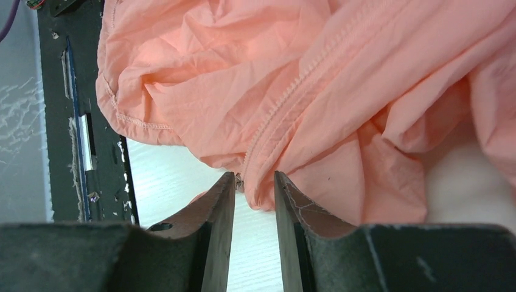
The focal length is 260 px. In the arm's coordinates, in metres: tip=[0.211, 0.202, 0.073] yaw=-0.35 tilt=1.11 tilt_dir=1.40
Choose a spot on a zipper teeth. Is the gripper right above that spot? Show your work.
Zipper teeth: pixel (338, 39)
Going straight down, the gripper lands at: (268, 179)
Error right in the image ≈ 0.050 m
Error up in the image ≈ 0.070 m
Image right, in the arm's axes = (cos(yaw), sin(yaw)) = (cos(-0.35), sin(-0.35)) = (0.939, -0.343)
Image up, in the arm's axes = (-sin(yaw), cos(yaw)) = (0.343, 0.939)
Move = error right * image right + error up * image up = 0.050 * (0.939, -0.343) + 0.070 * (0.343, 0.939) = (0.071, 0.049) m
Target = tip + move = (0.211, 0.202) + (0.071, 0.049) = (0.282, 0.251) m
Length of the move = sqrt(0.071^2 + 0.049^2) = 0.086 m
Lined up (within 0.02 m)? 0.086 >= 0.02, so no
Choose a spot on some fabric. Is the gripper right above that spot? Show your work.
Fabric: pixel (312, 89)
Going straight down, the gripper lands at: (268, 179)
Error right in the image ≈ 0.034 m
Error up in the image ≈ 0.049 m
Image right, in the arm's axes = (cos(yaw), sin(yaw)) = (cos(-0.35), sin(-0.35)) = (0.939, -0.343)
Image up, in the arm's axes = (-sin(yaw), cos(yaw)) = (0.343, 0.939)
Move = error right * image right + error up * image up = 0.034 * (0.939, -0.343) + 0.049 * (0.343, 0.939) = (0.049, 0.034) m
Target = tip + move = (0.211, 0.202) + (0.049, 0.034) = (0.260, 0.236) m
Length of the move = sqrt(0.049^2 + 0.034^2) = 0.060 m
Lined up (within 0.02 m)? 0.060 >= 0.02, so no
